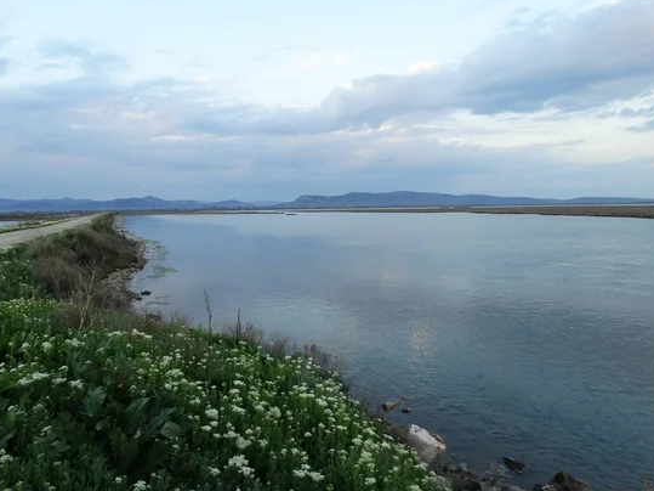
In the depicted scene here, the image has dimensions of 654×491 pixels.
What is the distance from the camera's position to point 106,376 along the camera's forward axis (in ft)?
23.3

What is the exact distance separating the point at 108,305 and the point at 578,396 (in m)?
17.5

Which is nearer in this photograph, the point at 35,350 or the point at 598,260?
the point at 35,350

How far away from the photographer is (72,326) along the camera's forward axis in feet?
35.4

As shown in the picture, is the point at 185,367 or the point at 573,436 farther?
the point at 573,436

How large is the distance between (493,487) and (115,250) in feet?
141

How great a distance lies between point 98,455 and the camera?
528cm

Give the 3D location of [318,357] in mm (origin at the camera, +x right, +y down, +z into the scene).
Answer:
(-295, 3761, 16394)

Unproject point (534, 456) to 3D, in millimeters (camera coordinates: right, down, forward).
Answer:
(4870, 4953, 11662)

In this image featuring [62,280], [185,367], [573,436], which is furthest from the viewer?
[62,280]

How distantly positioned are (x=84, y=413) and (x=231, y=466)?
1.94m

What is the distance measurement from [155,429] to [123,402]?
1066 millimetres

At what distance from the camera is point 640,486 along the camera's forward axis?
10.4m

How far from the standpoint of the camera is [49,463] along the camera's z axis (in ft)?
16.2

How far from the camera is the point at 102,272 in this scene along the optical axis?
113 feet

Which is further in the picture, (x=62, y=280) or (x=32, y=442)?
(x=62, y=280)

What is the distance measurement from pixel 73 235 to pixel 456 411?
33396mm

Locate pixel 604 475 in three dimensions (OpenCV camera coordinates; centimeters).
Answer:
(604, 501, 1084)

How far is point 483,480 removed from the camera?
10.0m

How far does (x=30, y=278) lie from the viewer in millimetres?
19218

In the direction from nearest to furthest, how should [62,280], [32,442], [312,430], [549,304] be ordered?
[32,442]
[312,430]
[62,280]
[549,304]

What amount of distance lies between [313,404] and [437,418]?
19.4ft

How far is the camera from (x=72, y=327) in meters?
10.6
